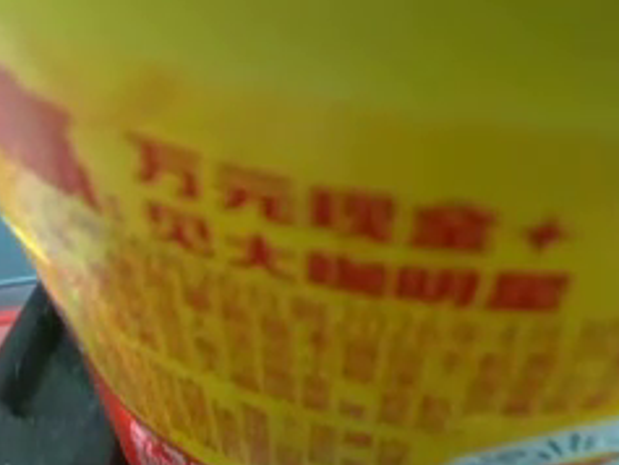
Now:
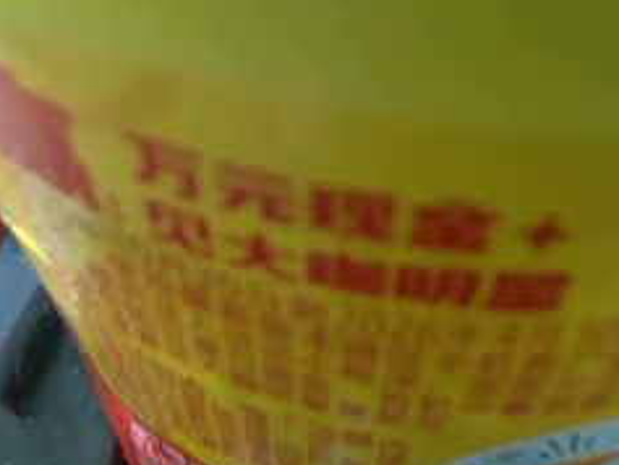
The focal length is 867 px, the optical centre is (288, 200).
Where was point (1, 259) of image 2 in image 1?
out of view
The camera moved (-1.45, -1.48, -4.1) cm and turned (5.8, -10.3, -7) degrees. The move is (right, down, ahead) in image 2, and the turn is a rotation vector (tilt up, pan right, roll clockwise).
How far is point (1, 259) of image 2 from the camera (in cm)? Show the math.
In image 1: out of view, so can't triangulate
Depth ≈ 39.7 cm
